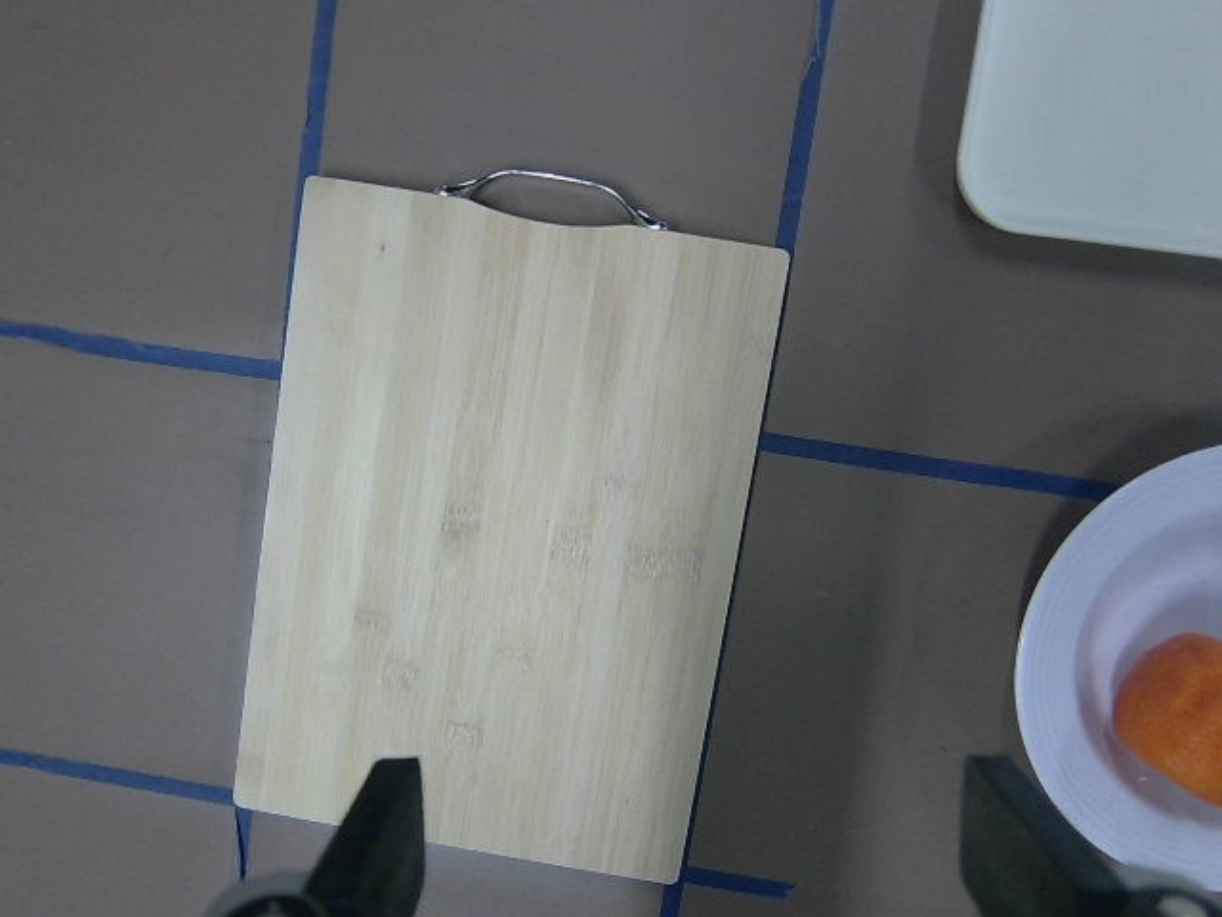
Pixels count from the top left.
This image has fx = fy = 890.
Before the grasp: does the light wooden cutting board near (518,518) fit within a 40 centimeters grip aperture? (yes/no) yes
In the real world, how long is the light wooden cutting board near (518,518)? 35.6 centimeters
